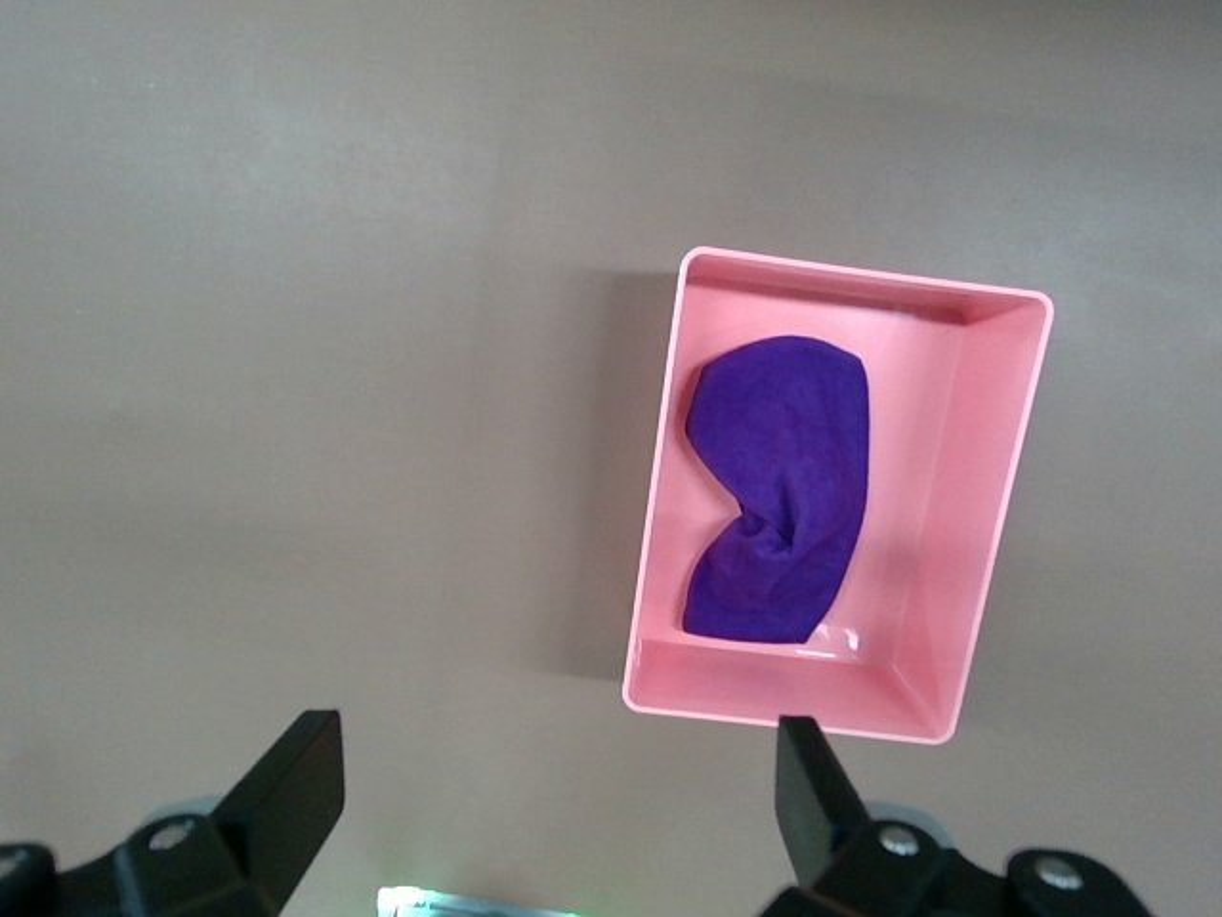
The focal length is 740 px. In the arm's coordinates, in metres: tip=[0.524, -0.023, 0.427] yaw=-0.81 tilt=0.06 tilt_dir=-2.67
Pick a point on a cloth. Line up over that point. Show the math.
Cloth: pixel (778, 419)
Spot straight below the gripper: (605, 443)
Error right in the picture ≈ 0.130 m
Error up in the picture ≈ 0.022 m
Picture right, in the arm's axes = (cos(yaw), sin(yaw)) = (cos(-0.81), sin(-0.81)) = (0.689, -0.724)
Picture up, in the arm's axes = (-sin(yaw), cos(yaw)) = (0.724, 0.689)
Move = error right · picture right + error up · picture up = 0.130 · (0.689, -0.724) + 0.022 · (0.724, 0.689) = (0.105, -0.079) m
New position = tip + move = (0.524, -0.023) + (0.105, -0.079) = (0.629, -0.102) m
Distance to move = √(0.105² + (-0.079)²) = 0.131 m
Already lined up (within 0.02 m)? 0.131 ≥ 0.02, so no
